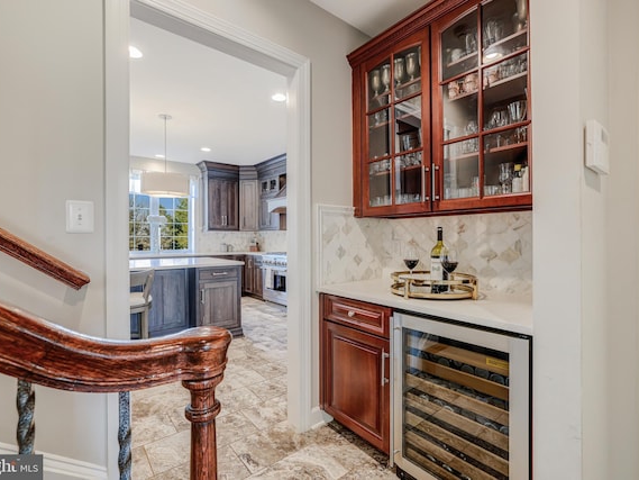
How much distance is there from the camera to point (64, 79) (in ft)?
4.24

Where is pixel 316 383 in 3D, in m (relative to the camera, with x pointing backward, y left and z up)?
(-2.14, 0.02, -0.95)

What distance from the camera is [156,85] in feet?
10.8

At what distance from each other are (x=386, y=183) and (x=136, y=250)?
5.59m

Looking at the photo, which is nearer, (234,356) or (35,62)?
(35,62)

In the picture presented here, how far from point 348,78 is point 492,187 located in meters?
1.33

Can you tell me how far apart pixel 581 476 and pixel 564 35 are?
4.65ft

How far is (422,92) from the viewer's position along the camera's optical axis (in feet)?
6.24

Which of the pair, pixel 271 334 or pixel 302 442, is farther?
pixel 271 334

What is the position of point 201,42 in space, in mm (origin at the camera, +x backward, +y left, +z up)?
(-1765, 640, 1075)

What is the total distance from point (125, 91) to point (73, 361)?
1339 mm

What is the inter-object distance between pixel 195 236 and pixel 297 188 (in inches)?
207

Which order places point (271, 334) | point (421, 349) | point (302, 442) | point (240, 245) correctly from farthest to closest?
point (240, 245), point (271, 334), point (302, 442), point (421, 349)

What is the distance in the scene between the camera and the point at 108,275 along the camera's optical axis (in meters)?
1.37

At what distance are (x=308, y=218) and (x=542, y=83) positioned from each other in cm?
136

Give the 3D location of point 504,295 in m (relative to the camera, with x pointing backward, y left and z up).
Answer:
(-1.83, -1.06, -0.32)

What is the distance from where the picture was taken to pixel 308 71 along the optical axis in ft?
6.87

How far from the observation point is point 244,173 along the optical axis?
6950mm

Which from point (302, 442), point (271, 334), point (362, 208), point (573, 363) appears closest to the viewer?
point (573, 363)

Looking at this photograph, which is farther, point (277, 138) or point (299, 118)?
point (277, 138)

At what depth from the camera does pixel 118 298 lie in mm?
1386

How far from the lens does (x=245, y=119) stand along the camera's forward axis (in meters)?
4.22

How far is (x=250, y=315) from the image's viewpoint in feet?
17.2
